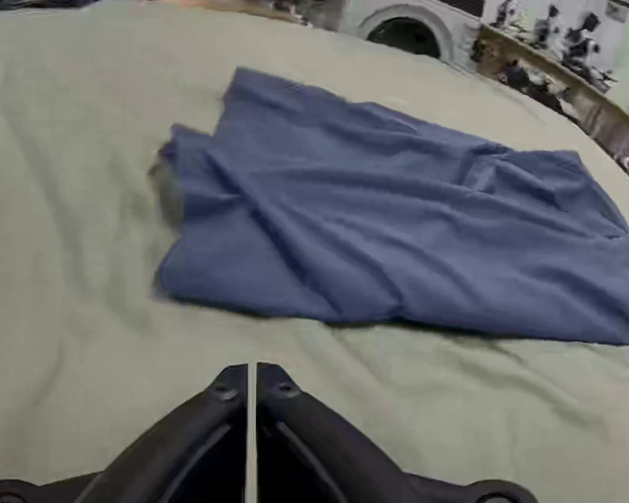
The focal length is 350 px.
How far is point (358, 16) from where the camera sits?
3.835 feet

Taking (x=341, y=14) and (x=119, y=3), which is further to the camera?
(x=341, y=14)

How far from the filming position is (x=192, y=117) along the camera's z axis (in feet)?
0.988

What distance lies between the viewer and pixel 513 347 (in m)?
0.220

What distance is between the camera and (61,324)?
5.57 inches

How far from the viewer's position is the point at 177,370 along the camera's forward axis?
0.150 metres

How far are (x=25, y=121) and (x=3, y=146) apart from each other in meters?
0.043

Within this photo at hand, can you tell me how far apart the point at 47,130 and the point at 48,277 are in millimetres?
169

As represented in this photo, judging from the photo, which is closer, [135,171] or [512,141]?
[135,171]

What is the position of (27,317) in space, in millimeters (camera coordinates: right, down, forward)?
(-144, 39, 135)

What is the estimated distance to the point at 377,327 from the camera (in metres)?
0.203

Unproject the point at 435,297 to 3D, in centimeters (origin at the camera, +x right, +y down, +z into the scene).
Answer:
(7.8, 3.0, 21.6)

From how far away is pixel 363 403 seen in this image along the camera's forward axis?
0.169m

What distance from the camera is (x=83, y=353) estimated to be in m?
0.138

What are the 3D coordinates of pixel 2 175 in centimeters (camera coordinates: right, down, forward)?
(-23.0, -5.2, 18.2)

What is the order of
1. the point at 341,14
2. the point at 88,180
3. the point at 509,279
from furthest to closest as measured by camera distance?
the point at 341,14
the point at 509,279
the point at 88,180

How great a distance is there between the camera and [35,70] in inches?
11.55

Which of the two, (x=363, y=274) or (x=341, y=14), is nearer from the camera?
(x=363, y=274)

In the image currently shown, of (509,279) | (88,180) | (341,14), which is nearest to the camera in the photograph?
(88,180)

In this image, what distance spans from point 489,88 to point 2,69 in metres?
1.098

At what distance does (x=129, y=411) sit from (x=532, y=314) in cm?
26.7

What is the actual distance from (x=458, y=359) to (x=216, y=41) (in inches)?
23.02
